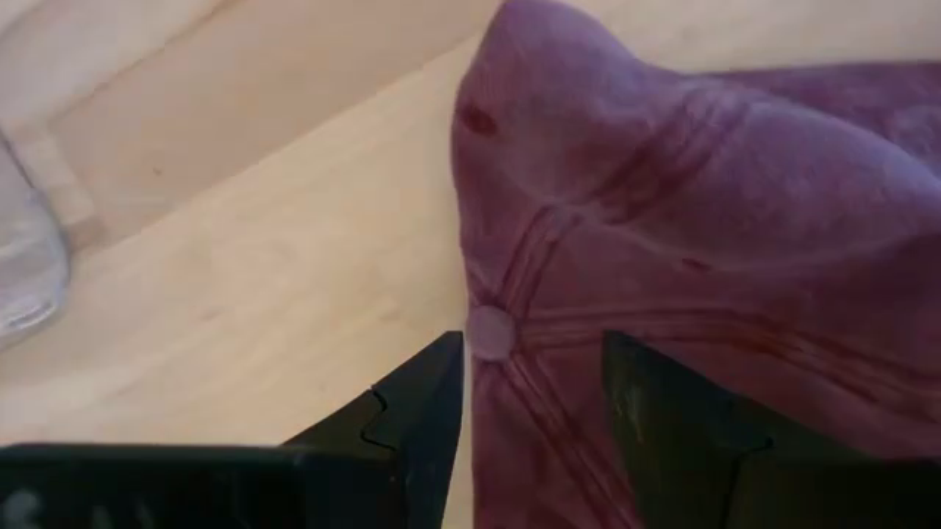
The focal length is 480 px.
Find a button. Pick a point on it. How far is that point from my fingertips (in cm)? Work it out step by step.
Where the fingertips would meet: pixel (519, 351), depth: about 11.0 cm
Button: pixel (490, 331), depth: about 15.1 cm
Forward = object depth - fingertip depth = 15.1 - 11.0 = 4.1 cm
Right of the fingertips: about -0.5 cm
Down from the fingertips: about 0.1 cm
Straight-line distance = sqrt(forward^2 + right^2 + down^2) = sqrt(4.1^2 + (-0.5)^2 + 0.1^2) = 4.1 cm
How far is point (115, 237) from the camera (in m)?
0.165
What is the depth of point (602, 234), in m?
0.140
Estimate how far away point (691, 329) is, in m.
0.142
